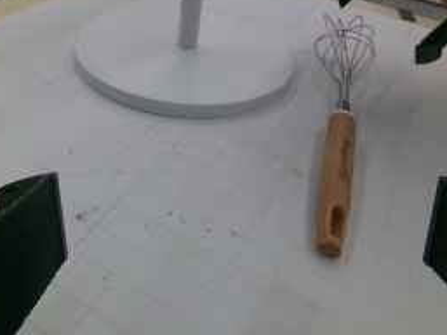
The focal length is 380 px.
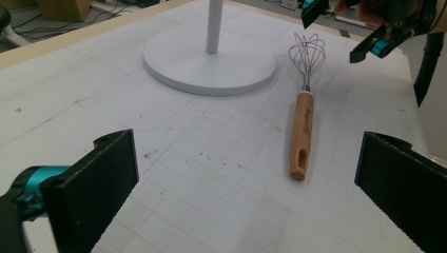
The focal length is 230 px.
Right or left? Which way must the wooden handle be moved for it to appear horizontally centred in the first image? left
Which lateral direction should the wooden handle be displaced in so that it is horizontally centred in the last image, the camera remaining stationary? left
